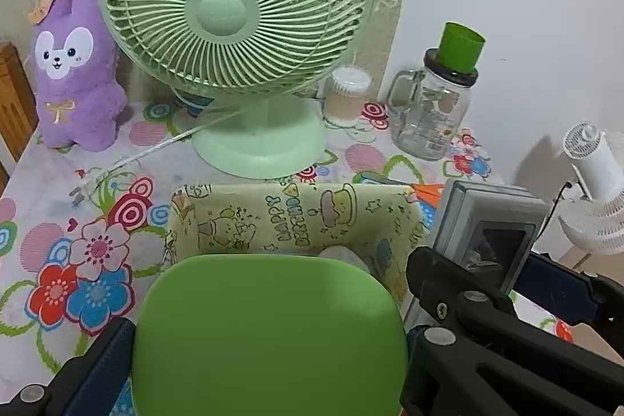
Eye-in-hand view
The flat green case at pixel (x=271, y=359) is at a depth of 0.104 meters.
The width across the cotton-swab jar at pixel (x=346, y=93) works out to 0.058 meters.
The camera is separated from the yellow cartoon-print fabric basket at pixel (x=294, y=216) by 0.293 meters.
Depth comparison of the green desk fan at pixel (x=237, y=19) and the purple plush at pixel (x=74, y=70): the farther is the purple plush.
